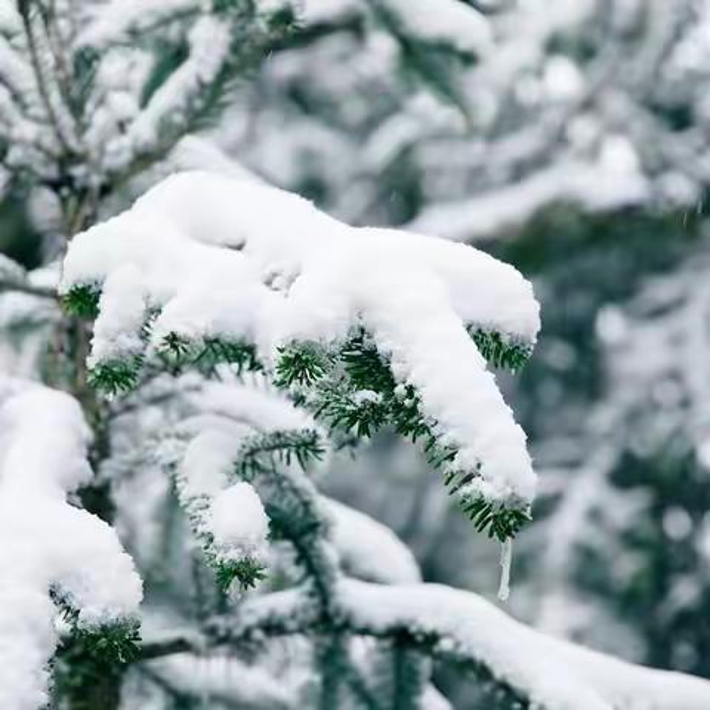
Query: dist the icicle near [505, 568] to point [244, 301], in cm? Digits only.
Result: 25.4
Query: Distance from camera to the icicle: does it exceed 50 cm? Write 1 for yes and 0 for no.
Result: 1
Query: What distance separates point [244, 301] from the camera, in cm? Digits only.
Result: 110.3
Query: What's the z-distance of point [159, 259] from the camera, in cm? Digits only.
Result: 114.0
Query: Figure out whether point [46, 438] or point [22, 590] is nearer the camera.
Result: point [22, 590]
Query: Could you tell me how far apart point [159, 259] and point [22, 590] really are, in cm? Digits only.
Result: 23.5
